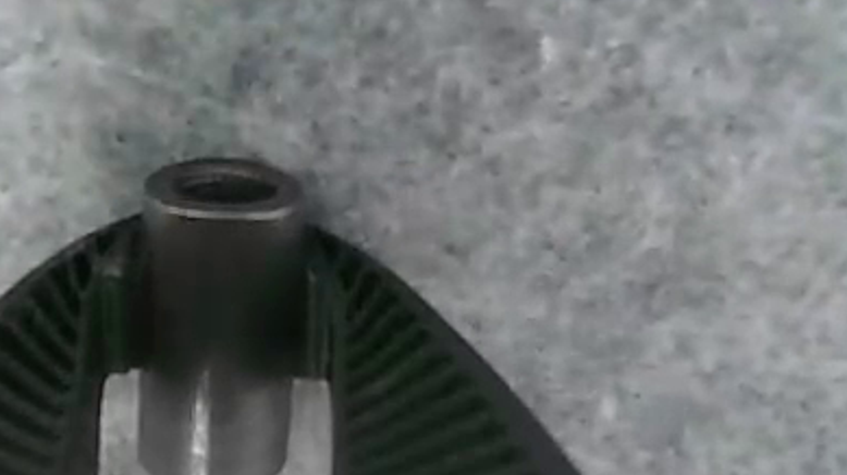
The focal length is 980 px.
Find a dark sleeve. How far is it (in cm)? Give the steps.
Position in the image: (216, 332)
Endpoints: (128, 322), (309, 329)
Apparent size = sqrt((309 - 128)**2 + (329 - 322)**2) = 181 px
Physical size ~ 2.1 cm
Distance from the camera = focal length * physical size / apparent size = 980 * 2.1 / 181 = 11.4 cm
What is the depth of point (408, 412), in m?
0.092
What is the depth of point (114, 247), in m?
0.112
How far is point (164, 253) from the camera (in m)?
0.108
